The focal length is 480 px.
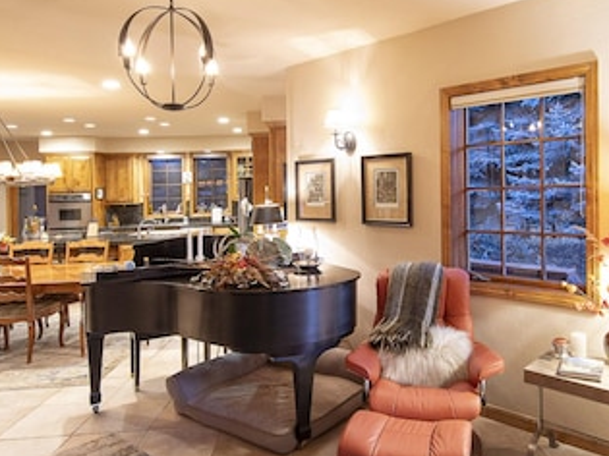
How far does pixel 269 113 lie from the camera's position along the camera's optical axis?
18.0 ft

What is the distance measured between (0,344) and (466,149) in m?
4.97

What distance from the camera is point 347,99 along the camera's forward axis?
3.93m

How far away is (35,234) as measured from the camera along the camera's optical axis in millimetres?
8131

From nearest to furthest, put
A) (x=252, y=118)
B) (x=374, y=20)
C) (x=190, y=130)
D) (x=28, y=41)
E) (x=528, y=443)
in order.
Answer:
1. (x=528, y=443)
2. (x=374, y=20)
3. (x=28, y=41)
4. (x=252, y=118)
5. (x=190, y=130)

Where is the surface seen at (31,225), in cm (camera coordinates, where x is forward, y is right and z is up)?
(803, -410, 2)

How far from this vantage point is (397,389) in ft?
7.92

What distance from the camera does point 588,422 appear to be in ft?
8.31

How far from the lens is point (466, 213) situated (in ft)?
10.6

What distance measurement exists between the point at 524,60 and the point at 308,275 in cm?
190

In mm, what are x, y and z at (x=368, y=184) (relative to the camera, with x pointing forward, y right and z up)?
(3762, 537, 336)

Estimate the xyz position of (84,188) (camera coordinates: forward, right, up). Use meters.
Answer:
(9.13, -3.79, 0.67)

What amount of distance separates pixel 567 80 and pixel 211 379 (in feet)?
10.2

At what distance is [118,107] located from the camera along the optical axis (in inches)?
253

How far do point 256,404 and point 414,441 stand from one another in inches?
57.5

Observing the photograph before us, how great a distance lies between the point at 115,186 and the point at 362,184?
6797 millimetres

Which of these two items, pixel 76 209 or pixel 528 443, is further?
pixel 76 209

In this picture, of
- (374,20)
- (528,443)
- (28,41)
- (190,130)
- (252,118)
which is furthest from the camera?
(190,130)

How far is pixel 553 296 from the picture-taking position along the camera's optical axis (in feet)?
8.91

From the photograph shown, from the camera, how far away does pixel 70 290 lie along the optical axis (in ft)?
15.6

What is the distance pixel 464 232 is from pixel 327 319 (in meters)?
1.24

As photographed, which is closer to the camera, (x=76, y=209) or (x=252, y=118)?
(x=252, y=118)
